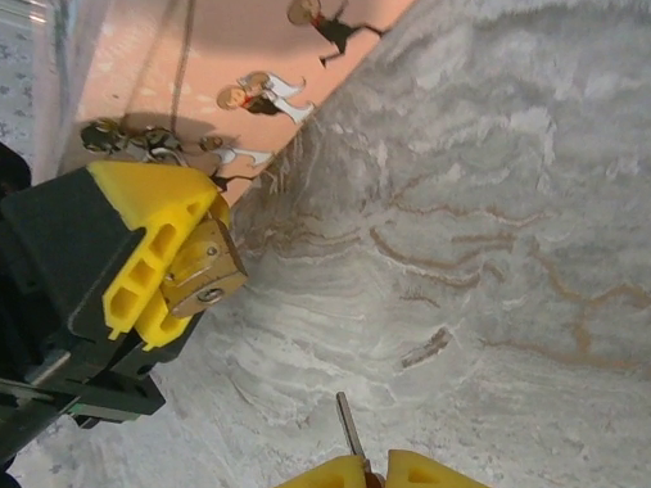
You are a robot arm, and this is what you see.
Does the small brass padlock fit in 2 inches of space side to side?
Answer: Yes
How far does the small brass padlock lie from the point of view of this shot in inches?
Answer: About 6.8 inches
